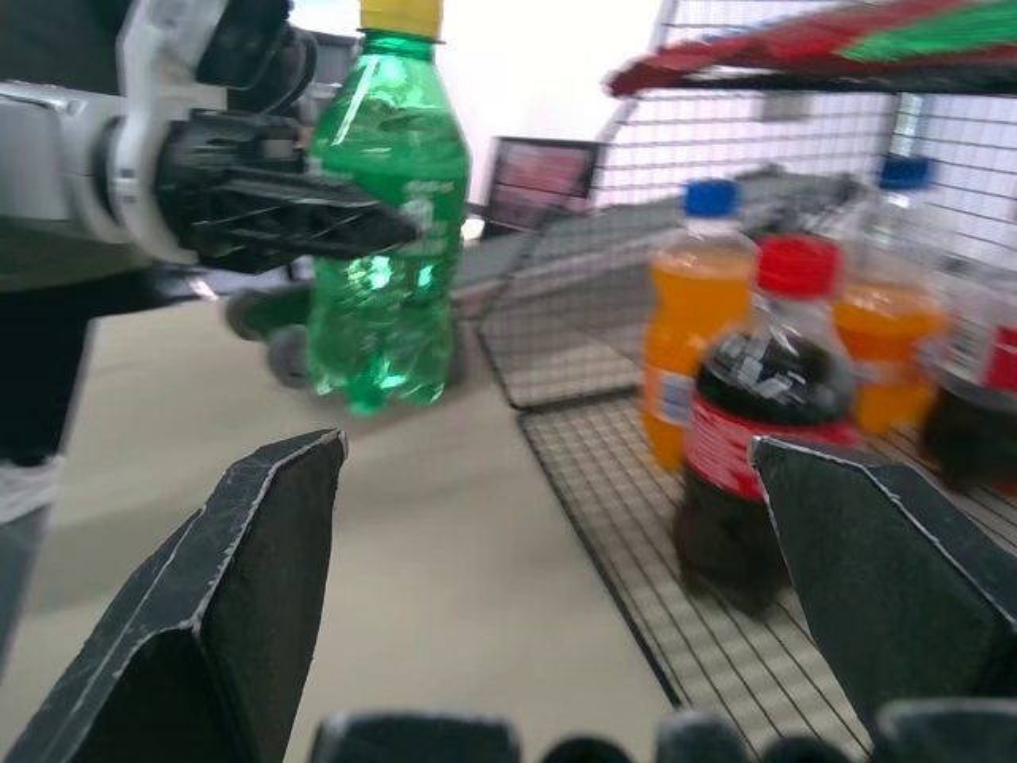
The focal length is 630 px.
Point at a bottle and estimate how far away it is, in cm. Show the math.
Position in the image: (701, 266)
Edge pixels: (672, 467), (715, 179)
Apparent size = sqrt((715 - 672)^2 + (467 - 179)^2) = 291 px
Real size ≈ 15.5 cm
Distance from the camera = focal length * real size / apparent size = 630 * 15.5 / 291 = 33.6 cm
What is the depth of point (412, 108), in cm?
24.3
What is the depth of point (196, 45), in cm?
25.0
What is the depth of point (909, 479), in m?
0.074
